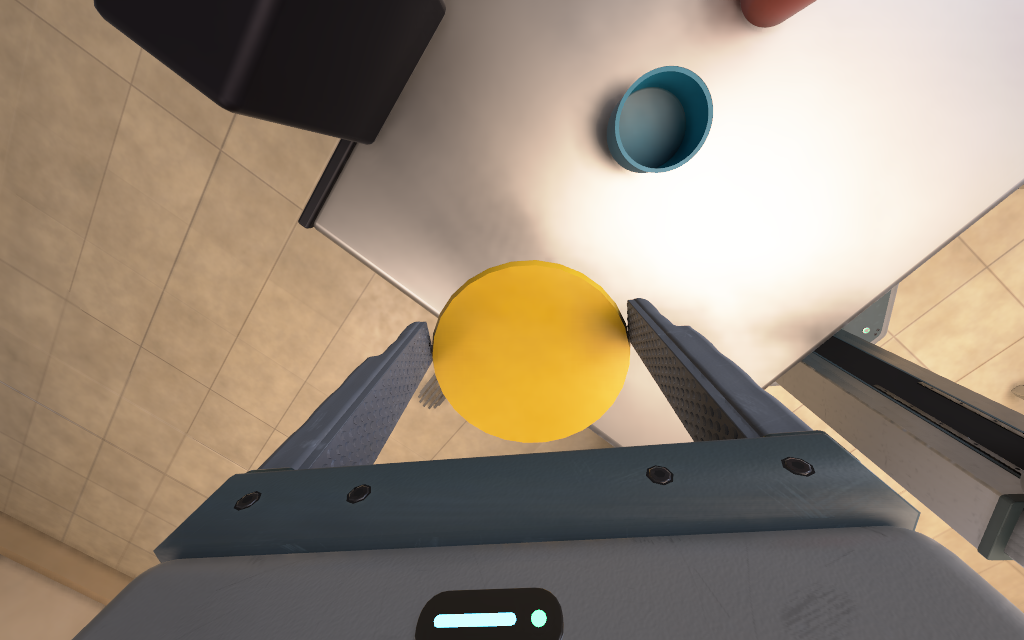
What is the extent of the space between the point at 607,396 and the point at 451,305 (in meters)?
0.104

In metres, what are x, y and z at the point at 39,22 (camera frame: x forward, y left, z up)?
(1.244, 1.631, 1.027)

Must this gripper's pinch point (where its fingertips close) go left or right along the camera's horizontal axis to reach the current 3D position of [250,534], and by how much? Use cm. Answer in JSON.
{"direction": "left", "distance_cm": 5.6}

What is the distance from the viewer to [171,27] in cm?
26.8

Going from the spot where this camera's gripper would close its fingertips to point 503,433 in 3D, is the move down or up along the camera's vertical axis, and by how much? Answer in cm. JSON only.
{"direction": "down", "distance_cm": 6.5}

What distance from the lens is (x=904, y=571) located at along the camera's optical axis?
1.81 inches

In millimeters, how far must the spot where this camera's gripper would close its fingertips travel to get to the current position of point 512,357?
18

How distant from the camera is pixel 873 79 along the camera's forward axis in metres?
0.465

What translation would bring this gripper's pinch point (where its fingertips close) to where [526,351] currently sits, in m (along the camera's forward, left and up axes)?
(-0.004, 0.000, -0.012)

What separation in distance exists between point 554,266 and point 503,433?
10.8cm

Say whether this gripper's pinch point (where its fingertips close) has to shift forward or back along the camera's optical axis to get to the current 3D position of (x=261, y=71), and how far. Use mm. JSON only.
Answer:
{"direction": "forward", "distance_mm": 80}

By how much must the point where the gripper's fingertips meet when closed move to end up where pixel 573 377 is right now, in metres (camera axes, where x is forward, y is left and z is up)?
(0.000, -0.027, -0.027)

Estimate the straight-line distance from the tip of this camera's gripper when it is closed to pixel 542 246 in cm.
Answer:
38.5

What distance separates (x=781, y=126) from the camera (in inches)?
19.32

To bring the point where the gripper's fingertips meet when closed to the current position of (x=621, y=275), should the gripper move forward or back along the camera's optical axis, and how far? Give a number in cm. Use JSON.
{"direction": "forward", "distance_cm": 36.9}

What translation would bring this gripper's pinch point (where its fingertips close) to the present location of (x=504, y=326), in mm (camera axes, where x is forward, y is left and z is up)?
(-9, 13, 2)

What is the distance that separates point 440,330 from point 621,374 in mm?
106

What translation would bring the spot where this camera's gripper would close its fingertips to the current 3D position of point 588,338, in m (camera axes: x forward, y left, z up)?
(-0.009, -0.034, -0.004)

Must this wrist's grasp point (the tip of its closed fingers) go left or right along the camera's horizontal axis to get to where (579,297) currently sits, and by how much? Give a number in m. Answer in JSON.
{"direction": "right", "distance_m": 0.027}

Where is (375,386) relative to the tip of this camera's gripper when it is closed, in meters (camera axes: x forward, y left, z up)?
(-0.067, 0.062, -0.020)
